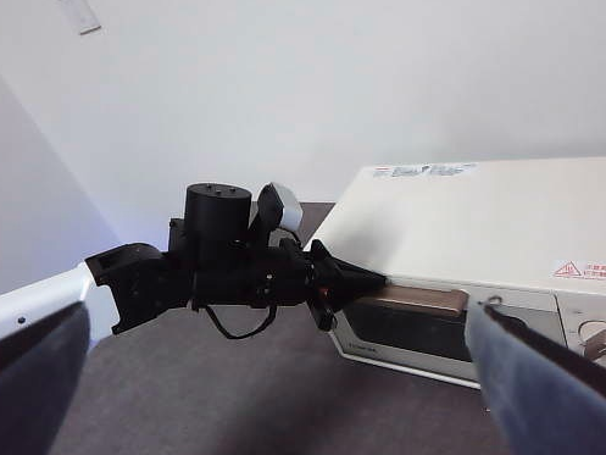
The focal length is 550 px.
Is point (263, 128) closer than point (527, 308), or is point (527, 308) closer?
point (527, 308)

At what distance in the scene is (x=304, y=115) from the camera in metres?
1.02

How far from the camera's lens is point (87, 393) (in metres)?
0.94

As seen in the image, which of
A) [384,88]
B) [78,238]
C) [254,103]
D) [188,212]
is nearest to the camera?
[188,212]

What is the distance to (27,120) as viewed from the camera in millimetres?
1482

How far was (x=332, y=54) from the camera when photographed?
900mm

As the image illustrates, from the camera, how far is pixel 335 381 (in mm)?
763

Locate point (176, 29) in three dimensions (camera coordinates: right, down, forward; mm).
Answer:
(-243, -379, 1036)

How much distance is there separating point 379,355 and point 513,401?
0.61m

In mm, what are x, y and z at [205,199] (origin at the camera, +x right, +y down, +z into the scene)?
(-86, -25, 479)

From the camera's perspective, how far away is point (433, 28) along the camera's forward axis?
78.6cm

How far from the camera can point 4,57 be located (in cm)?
137.0

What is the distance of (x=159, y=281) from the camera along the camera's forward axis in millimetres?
484

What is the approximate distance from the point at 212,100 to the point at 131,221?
0.66m

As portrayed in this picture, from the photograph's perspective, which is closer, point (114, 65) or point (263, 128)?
point (263, 128)

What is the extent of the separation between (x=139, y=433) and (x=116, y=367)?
0.577 ft

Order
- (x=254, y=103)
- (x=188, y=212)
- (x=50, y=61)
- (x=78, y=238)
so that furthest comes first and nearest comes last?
1. (x=78, y=238)
2. (x=50, y=61)
3. (x=254, y=103)
4. (x=188, y=212)

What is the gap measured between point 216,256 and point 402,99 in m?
0.51

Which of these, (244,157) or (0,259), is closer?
(244,157)

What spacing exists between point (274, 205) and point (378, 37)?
1.417 ft

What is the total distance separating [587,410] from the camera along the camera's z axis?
9.3 centimetres

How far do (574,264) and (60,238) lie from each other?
57.08 inches

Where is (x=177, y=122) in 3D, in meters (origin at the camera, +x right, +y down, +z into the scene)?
(-0.281, -0.235, 1.214)
